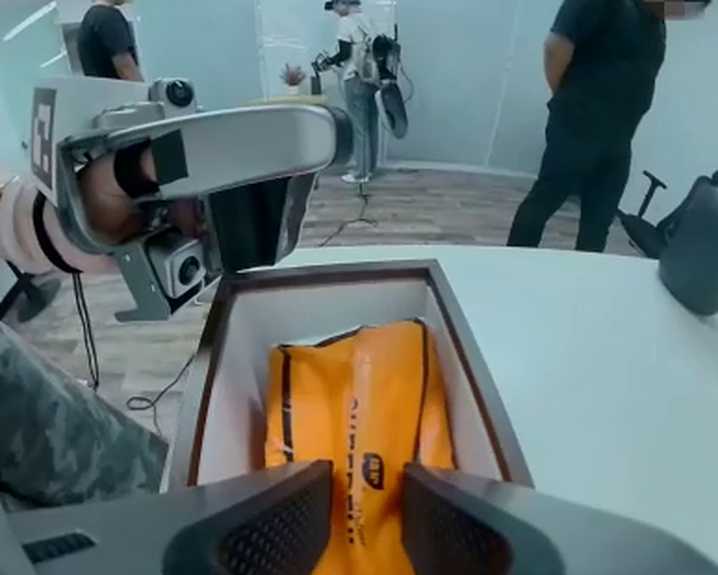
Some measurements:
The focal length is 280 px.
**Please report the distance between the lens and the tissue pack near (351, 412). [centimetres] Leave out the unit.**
10.7

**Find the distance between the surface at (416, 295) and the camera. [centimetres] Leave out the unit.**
16.5

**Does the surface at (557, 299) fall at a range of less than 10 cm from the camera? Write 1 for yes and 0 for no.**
0

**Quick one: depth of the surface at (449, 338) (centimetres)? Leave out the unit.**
13.3

